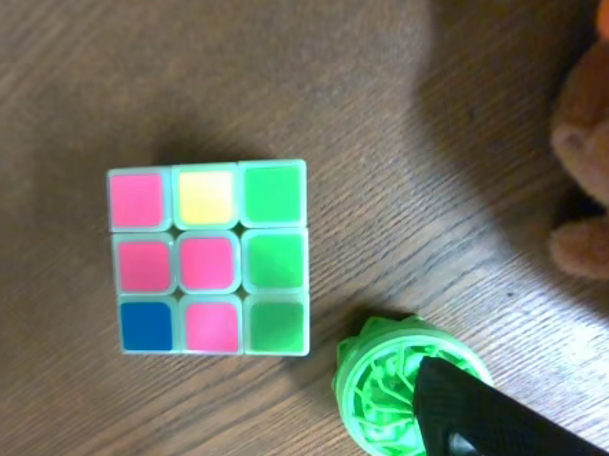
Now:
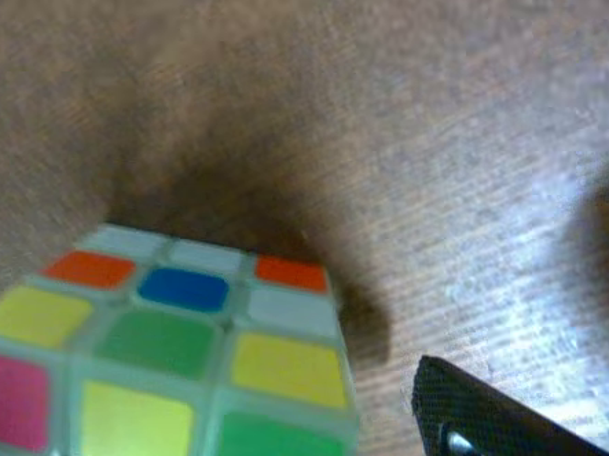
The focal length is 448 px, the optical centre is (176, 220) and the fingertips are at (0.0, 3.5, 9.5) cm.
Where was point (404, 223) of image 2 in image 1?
[326, 126]
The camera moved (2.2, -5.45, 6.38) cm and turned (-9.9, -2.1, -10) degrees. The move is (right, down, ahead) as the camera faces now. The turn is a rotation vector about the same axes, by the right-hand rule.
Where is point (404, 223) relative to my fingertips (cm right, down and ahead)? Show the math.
In image 1: (326, 126)
Lens distortion: small
Corrected for the turn = (326, 126) rotated by (9.9, 2.1, 10) degrees = (374, 71)
Parallax in y = 71 - 223 = -152 px
Pixels from centre = 71 - 220 = -149 px
Depth = (focal length * move down - pixels from centre * move ahead) / parallax = (448 * (-5.45) - (-149) * 6.38) / (-152) = (-2441.6 - (-950.62)) / (-152) = -1490.98 / (-152) = 9.8 cm
Right of the camera = (x - centre x) * depth / focal length = (404 - 176) * 9.8 / 448 = 5.0 cm
Down from the camera = (y - centre y) * depth / focal length = (223 - 220) * 9.8 / 448 = 0.1 cm
From the fingertips = (right, down, depth) - fingertips = (5.0, 0.1, 9.8) - (0.0, 3.5, 9.5) = (5.0, -3.4, 0.3) cm
Between the fingers? no
